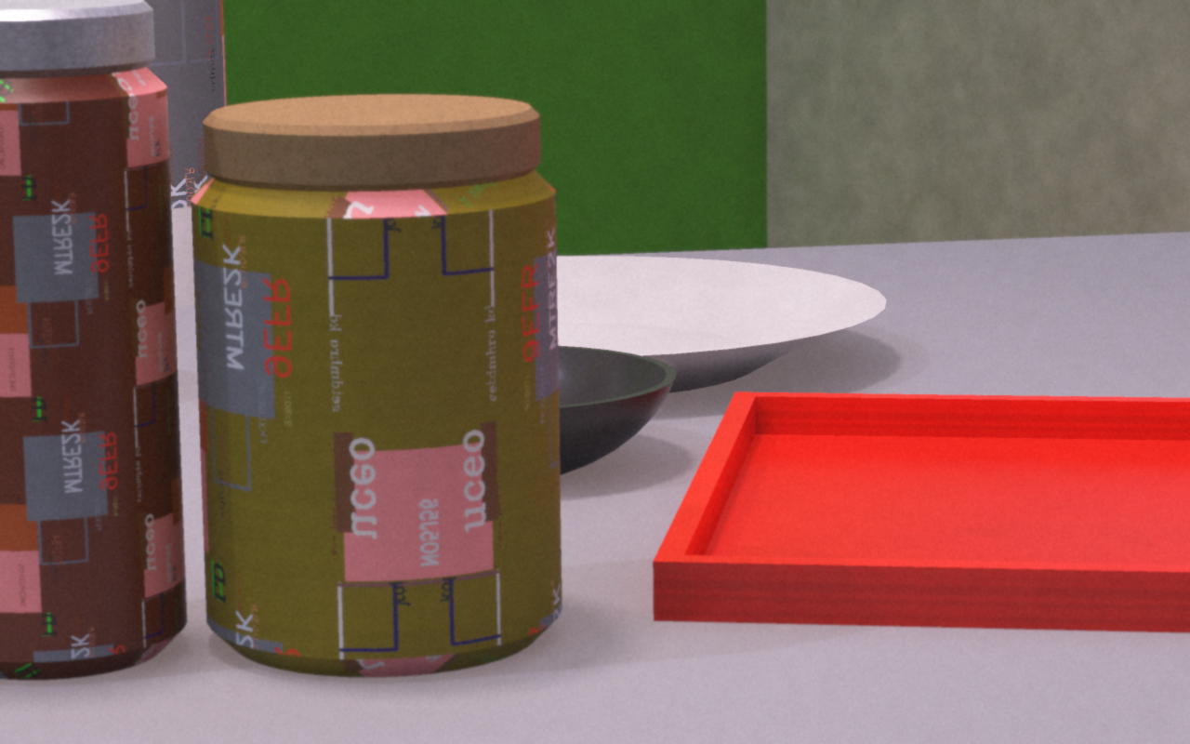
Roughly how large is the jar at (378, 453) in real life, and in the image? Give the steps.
Real span ≈ 14.0 cm
Opposite edges: (371, 95), (383, 676)
Span in the image = √((383 − 371)² + (676 − 95)²) = 581 px
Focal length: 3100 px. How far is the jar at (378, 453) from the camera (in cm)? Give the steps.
Depth = focal length × real span / span in the image = 3100 × 14.0 / 581 = 74.7 cm
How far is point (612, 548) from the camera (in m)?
0.84
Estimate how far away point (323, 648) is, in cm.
70.9
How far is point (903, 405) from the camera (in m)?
0.96
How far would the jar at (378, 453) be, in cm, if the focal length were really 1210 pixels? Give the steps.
Depth = focal length × real span / span in the image = 1210 × 14.0 / 581 = 29.2 cm
